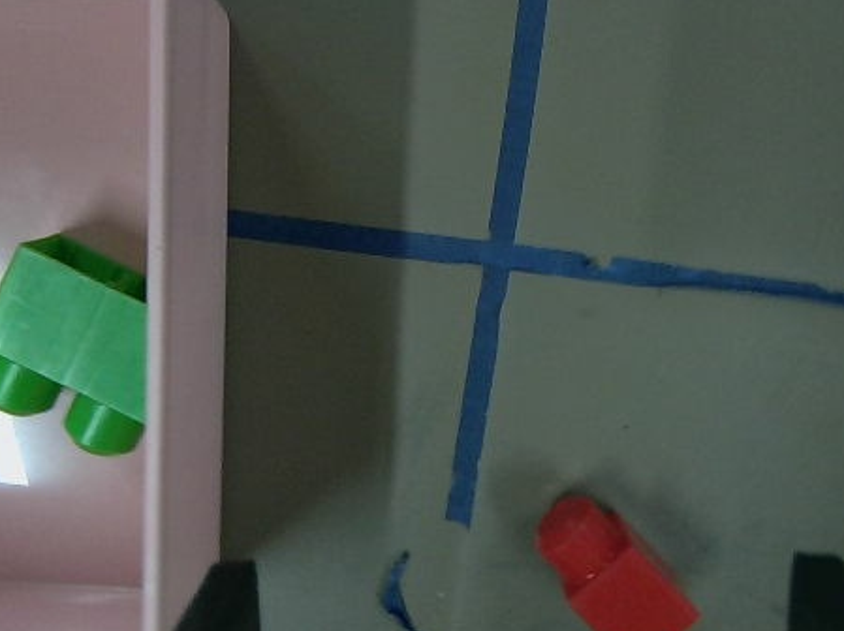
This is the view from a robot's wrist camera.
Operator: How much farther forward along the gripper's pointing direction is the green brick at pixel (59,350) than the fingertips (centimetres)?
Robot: Roughly 12.5cm
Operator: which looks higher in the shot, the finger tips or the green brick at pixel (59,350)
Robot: The green brick at pixel (59,350)
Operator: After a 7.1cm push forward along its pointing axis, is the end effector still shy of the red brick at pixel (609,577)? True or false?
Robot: True
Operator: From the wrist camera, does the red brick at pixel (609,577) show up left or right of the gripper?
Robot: Right
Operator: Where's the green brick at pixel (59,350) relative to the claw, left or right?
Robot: Left
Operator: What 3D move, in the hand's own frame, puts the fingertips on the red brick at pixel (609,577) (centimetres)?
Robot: 4.1cm right, 6.6cm down, 13.6cm forward
